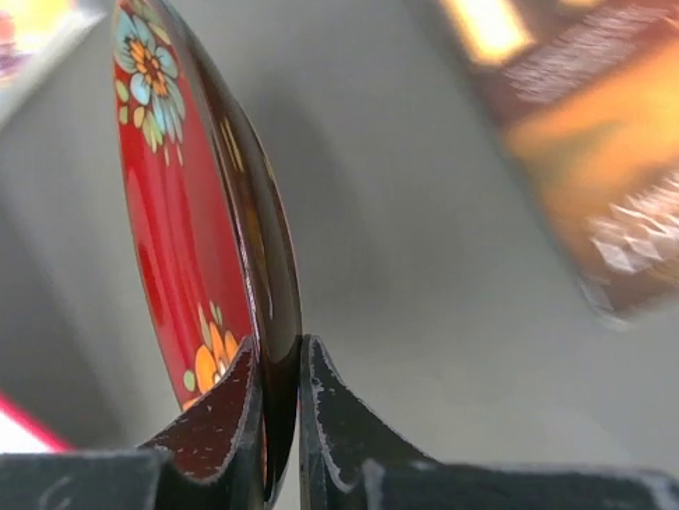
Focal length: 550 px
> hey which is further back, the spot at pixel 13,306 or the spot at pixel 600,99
The spot at pixel 13,306.
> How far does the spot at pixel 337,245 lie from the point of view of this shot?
Approximately 25.1 cm.
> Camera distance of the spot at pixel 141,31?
Approximately 15.9 cm.
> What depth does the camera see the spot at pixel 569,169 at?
Approximately 20.0 cm.
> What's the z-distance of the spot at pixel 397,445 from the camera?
Approximately 8.0 cm.
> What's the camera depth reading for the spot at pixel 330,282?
Approximately 25.2 cm.
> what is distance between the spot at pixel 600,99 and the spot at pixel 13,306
Approximately 34.8 cm.
